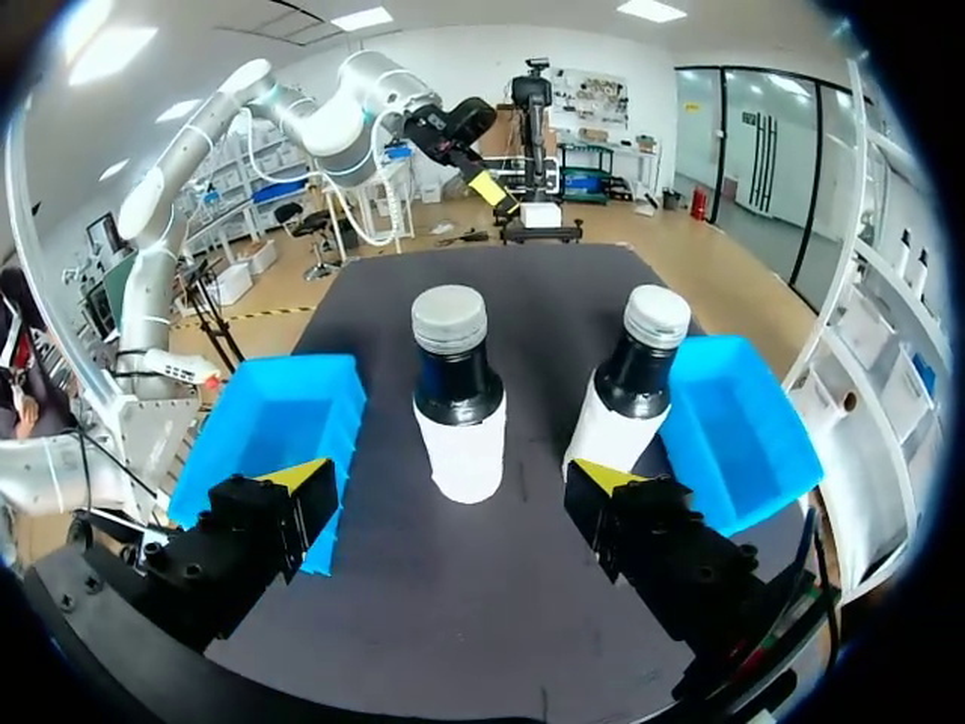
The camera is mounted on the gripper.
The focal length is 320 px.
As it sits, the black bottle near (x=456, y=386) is 196 mm tall.
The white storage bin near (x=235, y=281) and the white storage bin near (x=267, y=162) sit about 2161 mm from each other.
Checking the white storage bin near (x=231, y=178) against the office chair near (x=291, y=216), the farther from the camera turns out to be the white storage bin.
